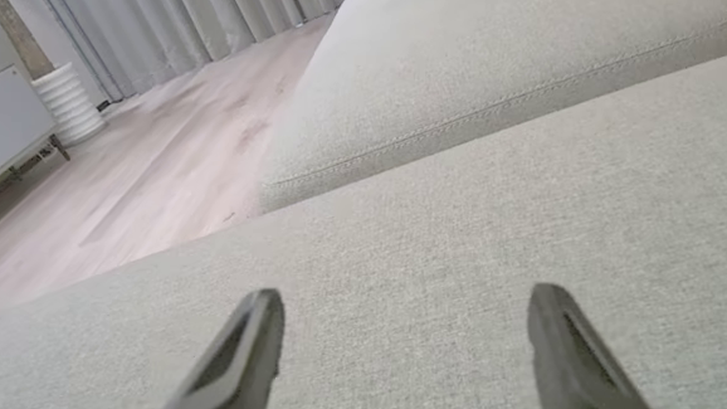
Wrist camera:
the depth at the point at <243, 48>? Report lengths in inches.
156.2
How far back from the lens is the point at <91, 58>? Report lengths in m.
4.098
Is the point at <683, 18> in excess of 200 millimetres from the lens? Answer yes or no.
Yes.
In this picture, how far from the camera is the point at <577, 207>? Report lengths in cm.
29.0
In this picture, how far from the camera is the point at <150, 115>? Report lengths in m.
3.277
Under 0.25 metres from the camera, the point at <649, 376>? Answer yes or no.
Yes.
